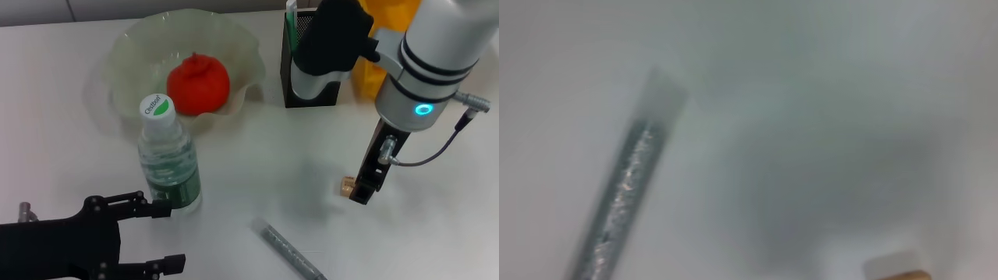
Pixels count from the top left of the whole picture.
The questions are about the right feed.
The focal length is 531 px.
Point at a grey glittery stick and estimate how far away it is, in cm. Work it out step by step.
Position in the image: (623, 198)
Edges: (598, 213), (630, 225)
Apparent span = √((630 − 598)² + (225 − 213)²) = 34 px
Physical span ≈ 1.3 cm
Depth = focal length × physical span / apparent span = 531 × 1.3 / 34 = 20.3 cm
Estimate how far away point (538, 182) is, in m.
0.211
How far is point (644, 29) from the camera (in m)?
0.220
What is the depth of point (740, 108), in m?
0.217
